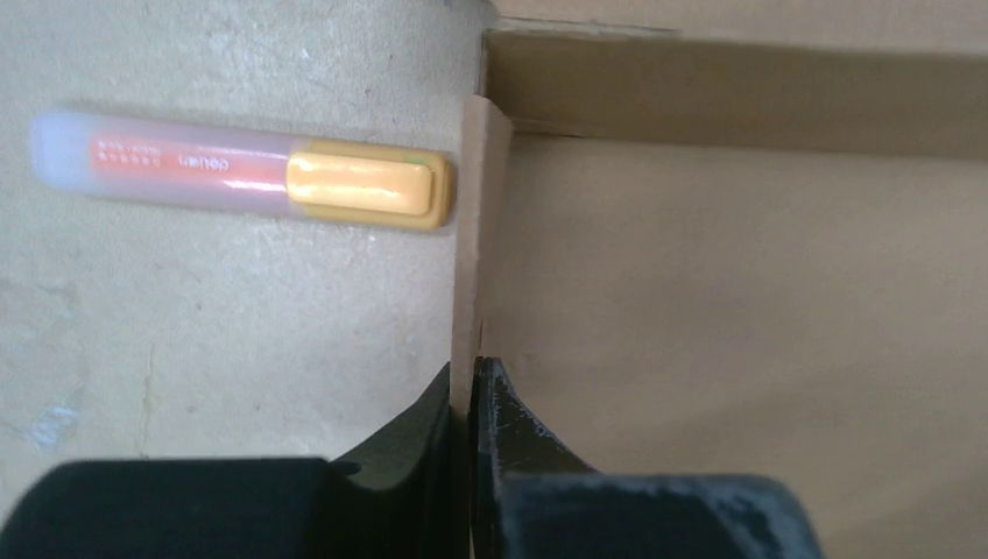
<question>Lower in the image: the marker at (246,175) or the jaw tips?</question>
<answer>In the image, the jaw tips appear lower than the marker at (246,175).</answer>
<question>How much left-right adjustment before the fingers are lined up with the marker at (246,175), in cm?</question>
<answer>Best guess: 6.5 centimetres left.</answer>
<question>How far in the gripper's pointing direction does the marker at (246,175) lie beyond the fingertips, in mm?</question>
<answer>Approximately 37 millimetres.</answer>
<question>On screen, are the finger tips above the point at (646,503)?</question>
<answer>Yes.</answer>
